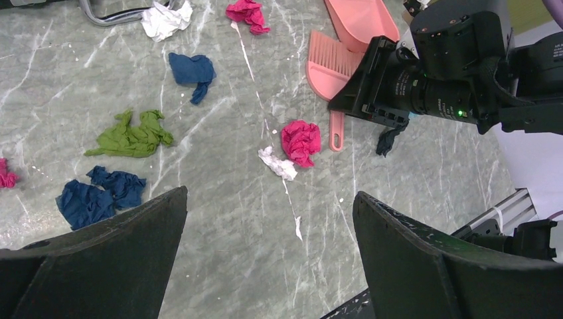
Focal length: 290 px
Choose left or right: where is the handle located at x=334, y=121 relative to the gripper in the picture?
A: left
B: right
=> B
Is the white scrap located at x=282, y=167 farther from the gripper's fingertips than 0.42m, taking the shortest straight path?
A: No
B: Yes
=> A
